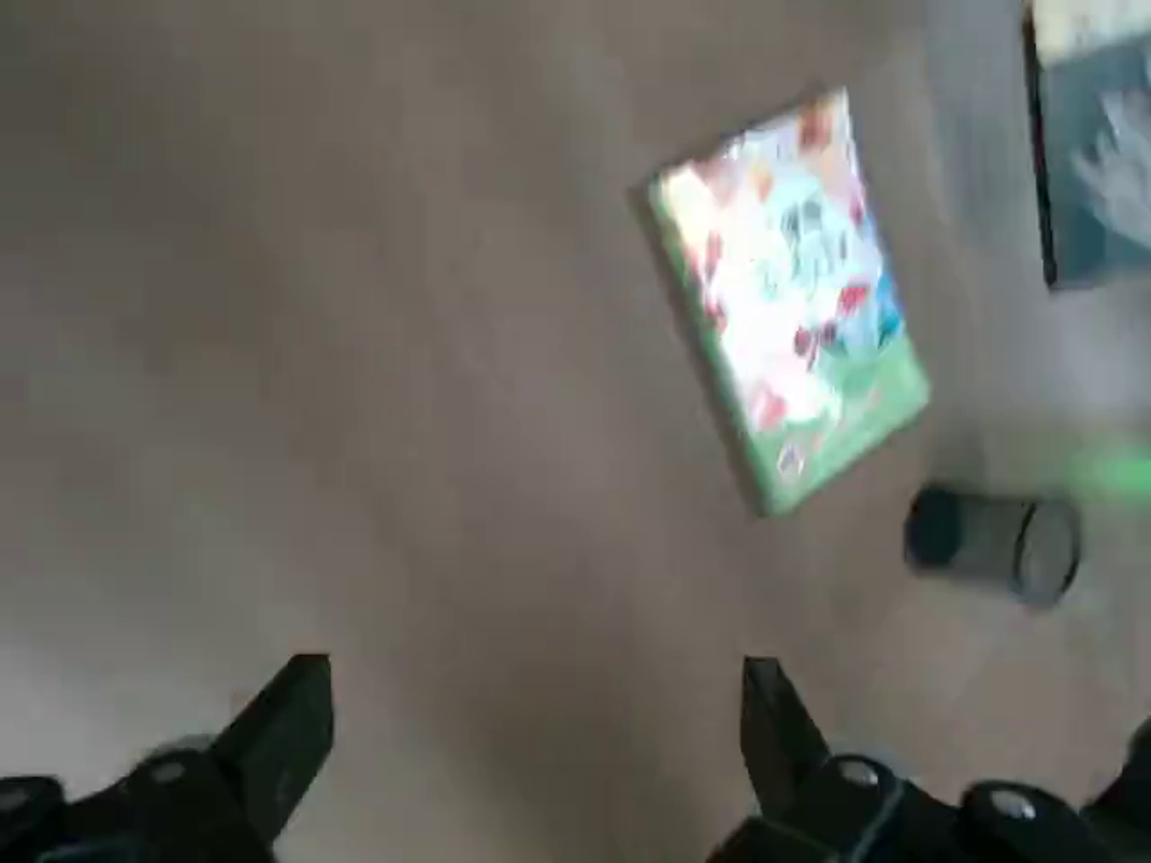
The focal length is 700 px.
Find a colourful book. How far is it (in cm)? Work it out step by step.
Location: (774, 243)
Edges: (742, 133), (862, 453)
Apparent size = sqrt((862 - 742)**2 + (453 - 133)**2) = 342 px
Real size ~ 24.4 cm
Depth = focal length * real size / apparent size = 700 * 24.4 / 342 = 49.9 cm
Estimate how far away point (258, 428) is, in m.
0.329
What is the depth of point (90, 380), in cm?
29.5
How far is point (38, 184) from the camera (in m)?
0.282
